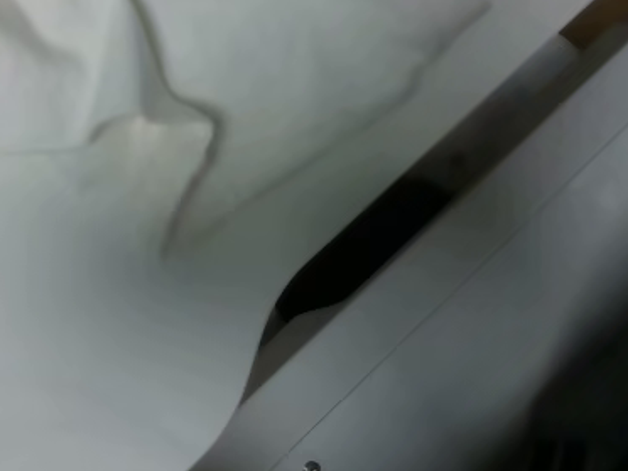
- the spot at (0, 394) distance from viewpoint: 30 cm
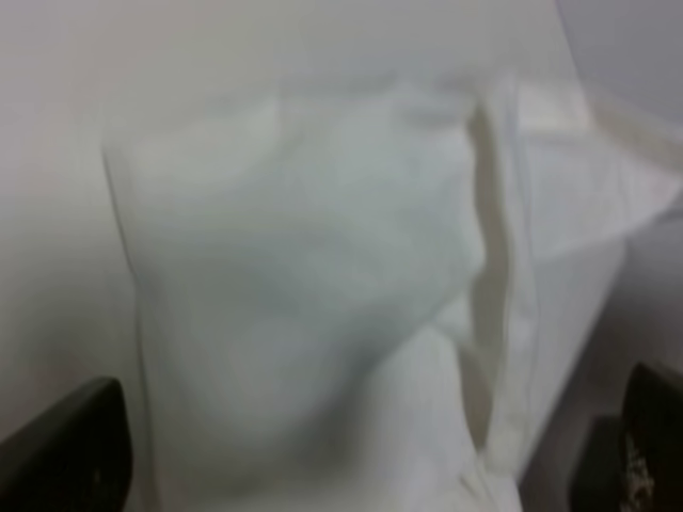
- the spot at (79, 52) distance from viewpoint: 22 cm
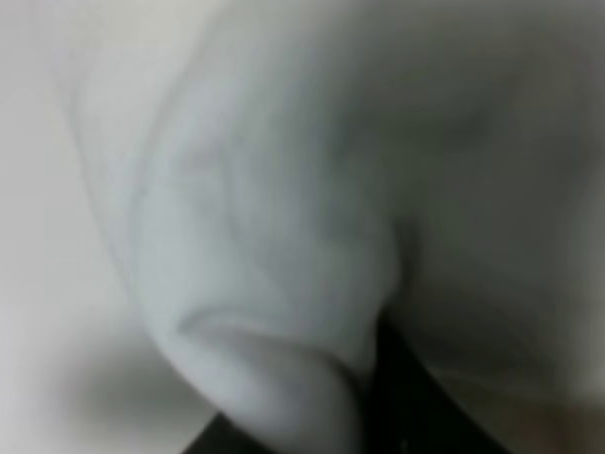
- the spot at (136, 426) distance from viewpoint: 15 cm
